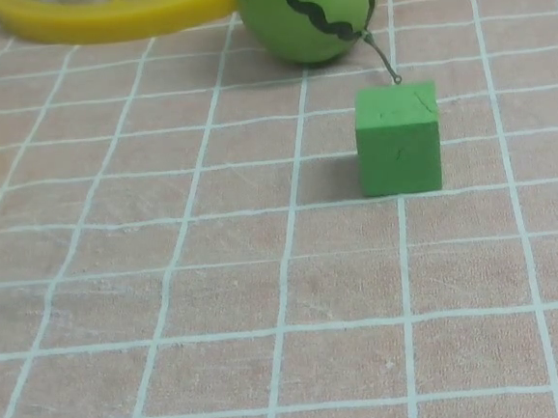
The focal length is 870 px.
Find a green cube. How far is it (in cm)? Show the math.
Position in the image: (397, 137)
Edges: (393, 81), (402, 193)
Size in pixels = √((402 − 393)² + (193 − 81)²) = 112 px
Physical size ≈ 5.1 cm
Distance from the camera = focal length × physical size ÷ size in pixels = 870 × 5.1 ÷ 112 = 39.6 cm
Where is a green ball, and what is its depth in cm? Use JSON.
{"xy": [306, 13], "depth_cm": 45.1}
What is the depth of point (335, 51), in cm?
48.5
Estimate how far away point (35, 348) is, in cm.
35.6
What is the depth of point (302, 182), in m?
0.417
